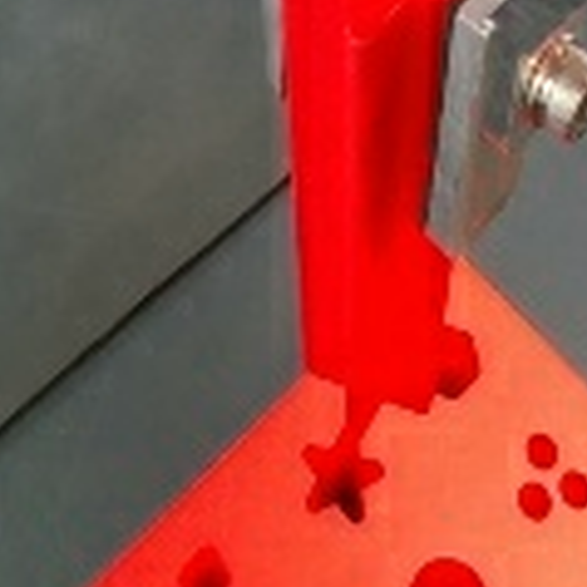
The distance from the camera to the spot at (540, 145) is 51 centimetres.
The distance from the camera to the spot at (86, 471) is 42 centimetres.
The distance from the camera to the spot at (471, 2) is 11 centimetres.
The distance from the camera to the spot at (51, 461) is 42 centimetres.
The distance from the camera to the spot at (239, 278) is 47 centimetres.
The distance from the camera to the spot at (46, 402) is 44 centimetres.
